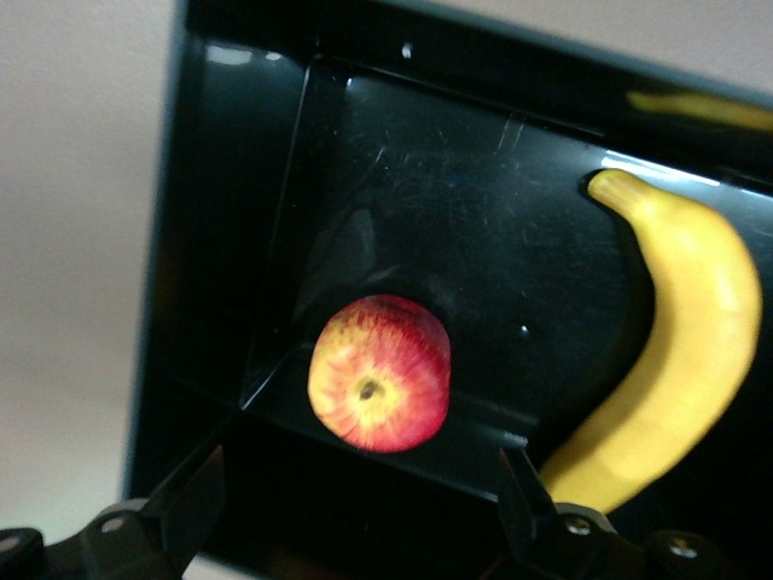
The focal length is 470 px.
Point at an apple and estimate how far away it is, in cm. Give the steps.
Location: (379, 373)
Endpoints: (309, 373), (451, 373)
Size in the image = 451 - 309 = 142 px
Actual size ~ 6.4 cm
Distance from the camera = focal length * actual size / size in the image = 470 * 6.4 / 142 = 21.2 cm
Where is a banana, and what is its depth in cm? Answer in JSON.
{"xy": [684, 337], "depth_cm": 21.2}
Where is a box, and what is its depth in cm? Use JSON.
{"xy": [243, 180], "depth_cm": 21.6}
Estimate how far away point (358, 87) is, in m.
0.236
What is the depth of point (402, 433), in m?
0.211
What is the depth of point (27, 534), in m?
0.100
